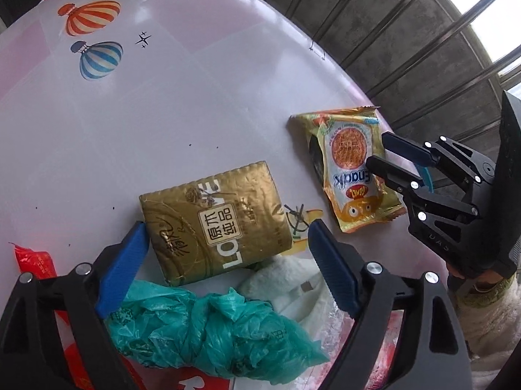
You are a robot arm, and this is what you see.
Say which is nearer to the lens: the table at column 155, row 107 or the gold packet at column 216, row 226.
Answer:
the gold packet
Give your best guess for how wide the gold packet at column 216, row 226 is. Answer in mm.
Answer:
50 mm
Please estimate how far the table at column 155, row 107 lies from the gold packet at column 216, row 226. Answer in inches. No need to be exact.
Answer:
4 in
